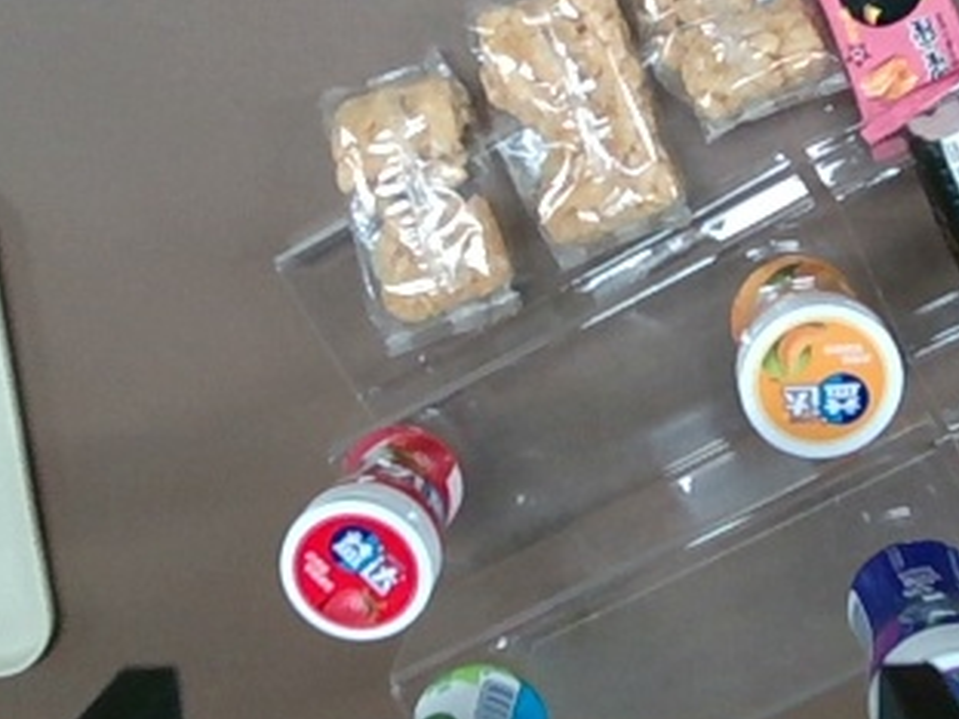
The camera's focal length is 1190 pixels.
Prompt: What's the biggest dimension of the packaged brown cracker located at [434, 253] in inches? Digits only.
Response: 4.6

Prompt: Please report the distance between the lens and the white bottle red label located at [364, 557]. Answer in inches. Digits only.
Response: 16.5

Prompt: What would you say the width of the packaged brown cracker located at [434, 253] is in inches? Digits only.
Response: 2.4

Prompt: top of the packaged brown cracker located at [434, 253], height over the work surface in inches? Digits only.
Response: 2.1

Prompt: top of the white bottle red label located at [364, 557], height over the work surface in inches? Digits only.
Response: 6.7

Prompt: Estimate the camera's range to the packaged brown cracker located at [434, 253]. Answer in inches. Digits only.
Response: 20.3

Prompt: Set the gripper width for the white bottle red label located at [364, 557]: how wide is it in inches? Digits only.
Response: 1.9

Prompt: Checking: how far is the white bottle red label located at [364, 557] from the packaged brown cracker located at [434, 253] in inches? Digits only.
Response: 5.8

